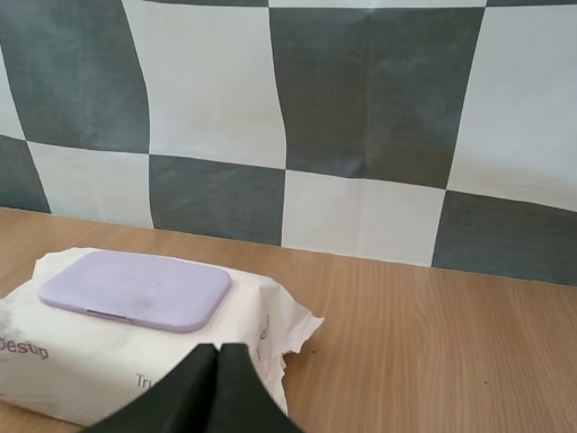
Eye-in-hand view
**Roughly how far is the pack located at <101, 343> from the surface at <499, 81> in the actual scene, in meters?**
0.333 m

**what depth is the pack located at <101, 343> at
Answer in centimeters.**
23.2 cm

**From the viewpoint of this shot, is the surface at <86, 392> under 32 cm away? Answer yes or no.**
yes

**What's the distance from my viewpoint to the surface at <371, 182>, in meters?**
0.428 m

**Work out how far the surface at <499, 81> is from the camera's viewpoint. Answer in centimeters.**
34.2 cm

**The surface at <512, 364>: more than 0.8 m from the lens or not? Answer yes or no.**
no

